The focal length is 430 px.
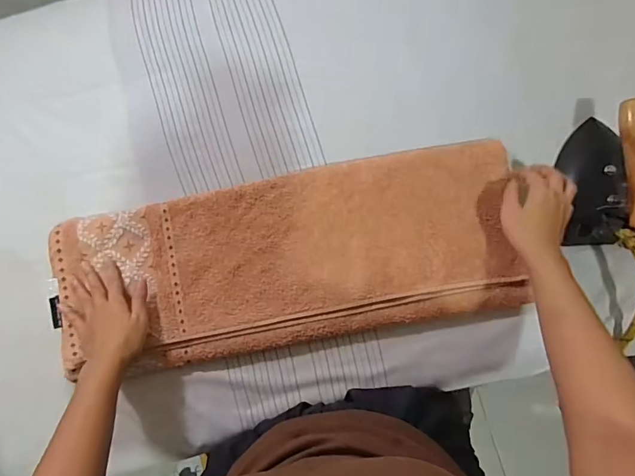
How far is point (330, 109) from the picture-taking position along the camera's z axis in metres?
0.680

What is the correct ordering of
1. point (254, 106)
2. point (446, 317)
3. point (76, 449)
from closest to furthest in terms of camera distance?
point (76, 449) < point (446, 317) < point (254, 106)

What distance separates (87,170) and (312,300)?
16.28 inches

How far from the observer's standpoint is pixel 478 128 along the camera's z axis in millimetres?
687

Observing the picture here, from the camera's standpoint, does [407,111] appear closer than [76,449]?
No

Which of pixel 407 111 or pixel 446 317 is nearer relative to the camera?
pixel 446 317

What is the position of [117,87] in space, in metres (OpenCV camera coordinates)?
(-0.317, -0.237, 0.678)

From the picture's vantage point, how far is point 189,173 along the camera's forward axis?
0.686 meters

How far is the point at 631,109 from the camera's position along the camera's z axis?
0.563m

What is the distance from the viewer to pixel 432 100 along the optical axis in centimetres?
69.0

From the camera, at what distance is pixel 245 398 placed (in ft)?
2.052

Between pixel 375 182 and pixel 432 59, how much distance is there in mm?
227

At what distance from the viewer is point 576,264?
0.646 metres

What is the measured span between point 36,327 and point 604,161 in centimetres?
90.3

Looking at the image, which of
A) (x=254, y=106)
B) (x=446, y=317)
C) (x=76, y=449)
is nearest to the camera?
(x=76, y=449)

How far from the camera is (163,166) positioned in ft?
2.249

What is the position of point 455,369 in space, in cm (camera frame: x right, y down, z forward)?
(20.2, 19.3, 62.2)

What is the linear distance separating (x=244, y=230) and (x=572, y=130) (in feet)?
1.726

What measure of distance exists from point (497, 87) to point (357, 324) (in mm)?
433

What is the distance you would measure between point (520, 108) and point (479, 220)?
0.676 feet

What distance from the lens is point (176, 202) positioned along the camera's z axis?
2.121 ft

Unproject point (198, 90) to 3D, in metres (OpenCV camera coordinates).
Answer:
(-0.191, -0.237, 0.691)
